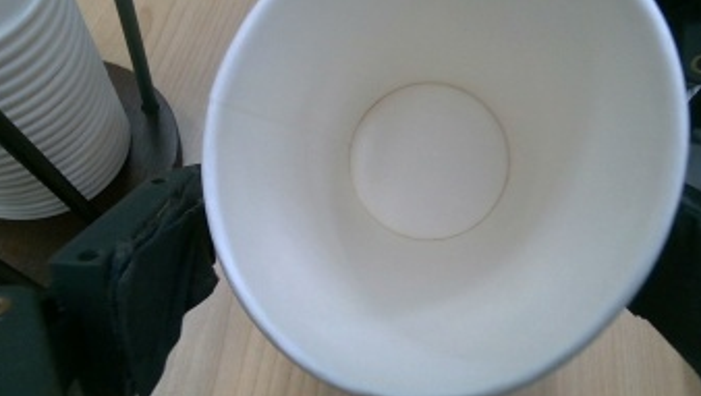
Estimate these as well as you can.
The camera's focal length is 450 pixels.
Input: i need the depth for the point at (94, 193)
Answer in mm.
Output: Estimated at 198 mm.
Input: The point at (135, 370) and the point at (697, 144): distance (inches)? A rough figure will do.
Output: Around 16 in.
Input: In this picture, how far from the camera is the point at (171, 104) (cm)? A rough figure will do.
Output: Looks like 24 cm.
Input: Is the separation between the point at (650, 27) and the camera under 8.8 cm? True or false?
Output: true
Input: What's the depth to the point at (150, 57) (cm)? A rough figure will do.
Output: Estimated at 25 cm.
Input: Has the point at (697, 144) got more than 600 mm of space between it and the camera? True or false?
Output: false
